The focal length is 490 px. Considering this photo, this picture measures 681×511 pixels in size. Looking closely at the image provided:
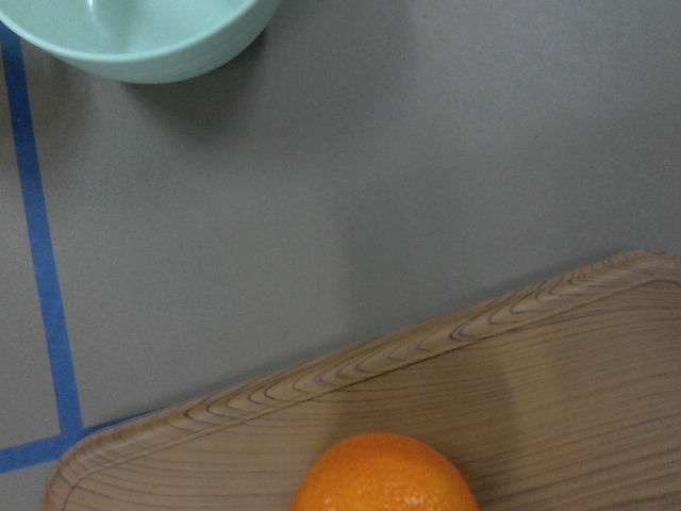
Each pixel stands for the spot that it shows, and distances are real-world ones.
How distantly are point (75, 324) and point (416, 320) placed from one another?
0.155 metres

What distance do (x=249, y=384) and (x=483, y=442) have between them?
99mm

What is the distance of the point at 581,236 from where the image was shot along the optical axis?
0.224m

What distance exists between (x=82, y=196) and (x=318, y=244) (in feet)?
0.379

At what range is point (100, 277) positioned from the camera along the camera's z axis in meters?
0.228

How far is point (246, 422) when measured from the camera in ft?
0.666

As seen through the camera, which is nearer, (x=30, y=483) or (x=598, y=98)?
(x=30, y=483)

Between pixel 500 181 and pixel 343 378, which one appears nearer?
pixel 343 378

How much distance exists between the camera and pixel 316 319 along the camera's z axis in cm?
22.1

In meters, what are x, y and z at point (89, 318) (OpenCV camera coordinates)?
(-0.114, 0.028, 0.225)

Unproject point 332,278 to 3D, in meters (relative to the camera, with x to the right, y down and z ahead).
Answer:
(-0.004, 0.009, 0.225)

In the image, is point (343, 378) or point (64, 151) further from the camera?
point (64, 151)

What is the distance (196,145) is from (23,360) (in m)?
0.126

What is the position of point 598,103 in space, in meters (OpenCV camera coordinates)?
(0.122, -0.074, 0.235)

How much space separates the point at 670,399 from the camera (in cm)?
20.1

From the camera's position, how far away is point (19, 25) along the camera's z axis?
0.625ft

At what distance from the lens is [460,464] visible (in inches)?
7.79

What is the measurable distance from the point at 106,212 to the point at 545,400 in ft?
0.696

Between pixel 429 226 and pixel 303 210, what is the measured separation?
2.30 inches

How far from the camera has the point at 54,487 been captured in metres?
0.201

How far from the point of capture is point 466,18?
0.804 ft
